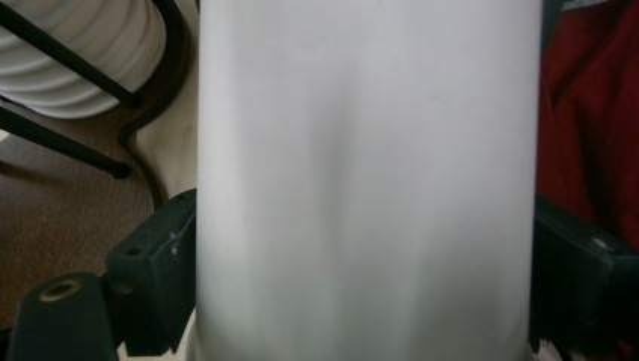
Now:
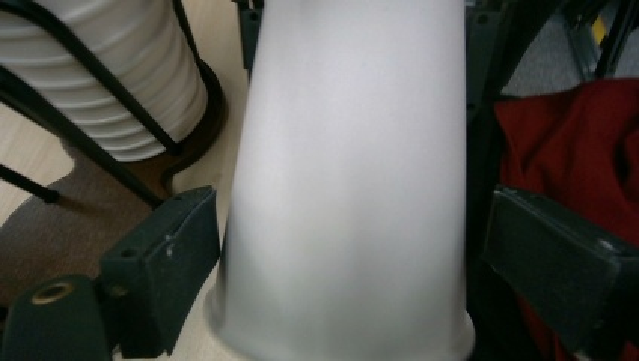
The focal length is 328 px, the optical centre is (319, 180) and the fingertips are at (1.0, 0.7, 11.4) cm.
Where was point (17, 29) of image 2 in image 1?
out of view
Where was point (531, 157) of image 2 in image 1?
[563, 88]
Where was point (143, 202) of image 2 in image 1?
[101, 169]
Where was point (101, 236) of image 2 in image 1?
[57, 209]
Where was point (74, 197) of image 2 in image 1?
[19, 165]
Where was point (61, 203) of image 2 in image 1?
[4, 173]
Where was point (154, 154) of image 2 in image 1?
[104, 108]
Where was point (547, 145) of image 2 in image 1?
[585, 72]
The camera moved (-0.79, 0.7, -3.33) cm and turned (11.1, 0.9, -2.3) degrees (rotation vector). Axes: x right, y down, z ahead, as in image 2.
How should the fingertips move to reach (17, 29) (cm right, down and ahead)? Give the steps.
Same point in image 1: out of view, so can't triangulate
Estimated depth ≈ 11.3 cm
Right of the camera = (x - centre x) · depth / focal length = (17 - 319) · 11.3 / 328 = -10.4 cm
Down from the camera = (y - centre y) · depth / focal length = (29 - 180) · 11.3 / 328 = -5.2 cm
From the fingertips = (right, down, depth) - fingertips = (-10.4, -5.2, 11.3) - (1.0, 0.7, 11.4) = (-11.4, -5.9, -0.1) cm
Between the fingers? no
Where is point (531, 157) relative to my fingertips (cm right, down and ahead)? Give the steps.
Same point in image 1: (563, 88)
Lens distortion: small
With the camera's turn undone = (563, 88) rotated by (-11.1, -0.9, 2.3) degrees = (550, 164)
Shift in x = 550 - 531 = 19 px
Pixels from centre = 550 - 319 = 231 px
Depth = (focal length · move right - pixels from centre · move ahead) / shift = (328 · (-0.79) - 231 · (-3.33)) / 19 = (-259.12 - (-769.23)) / 19 = 510.11 / 19 = 26.8 cm
Right of the camera = (x - centre x) · depth / focal length = (531 - 319) · 26.8 / 328 = 17.3 cm
Down from the camera = (y - centre y) · depth / focal length = (157 - 180) · 26.8 / 328 = -1.9 cm
From the fingertips = (right, down, depth) - fingertips = (17.3, -1.9, 26.8) - (1.0, 0.7, 11.4) = (16.3, -2.6, 15.4) cm
Between the fingers? no
